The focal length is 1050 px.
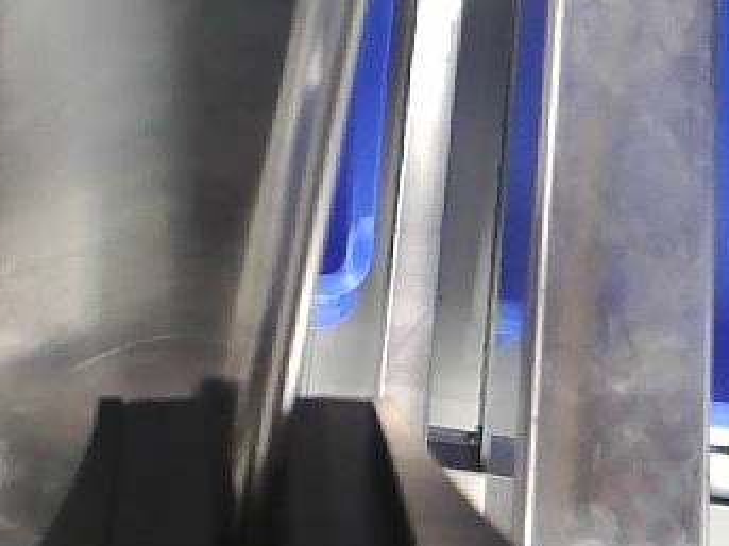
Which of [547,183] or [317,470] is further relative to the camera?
[547,183]

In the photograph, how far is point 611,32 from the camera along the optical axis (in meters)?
0.231

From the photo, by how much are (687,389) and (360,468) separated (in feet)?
0.445

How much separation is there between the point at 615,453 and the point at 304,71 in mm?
98

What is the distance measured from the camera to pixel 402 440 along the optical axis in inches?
4.26

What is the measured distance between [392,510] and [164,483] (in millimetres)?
20

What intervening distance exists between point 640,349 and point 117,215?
0.111 meters

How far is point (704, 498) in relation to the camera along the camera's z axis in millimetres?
218

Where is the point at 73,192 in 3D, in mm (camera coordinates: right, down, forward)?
(-63, -17, 223)

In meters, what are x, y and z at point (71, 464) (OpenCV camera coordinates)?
(-0.058, 0.038, 0.206)

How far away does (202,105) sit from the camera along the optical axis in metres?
0.221

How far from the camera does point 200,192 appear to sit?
0.717ft

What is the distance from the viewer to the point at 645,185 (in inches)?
9.01

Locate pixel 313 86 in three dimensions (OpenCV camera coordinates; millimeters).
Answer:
(-10, -39, 216)

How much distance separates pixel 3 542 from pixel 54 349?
4.0 centimetres

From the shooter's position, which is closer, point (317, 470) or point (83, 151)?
point (317, 470)

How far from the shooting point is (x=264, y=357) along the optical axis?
119 millimetres

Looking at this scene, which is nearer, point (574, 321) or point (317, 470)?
point (317, 470)

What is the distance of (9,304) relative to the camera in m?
0.221

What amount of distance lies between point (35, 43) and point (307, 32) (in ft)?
0.203

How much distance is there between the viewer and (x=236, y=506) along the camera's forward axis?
0.323 ft
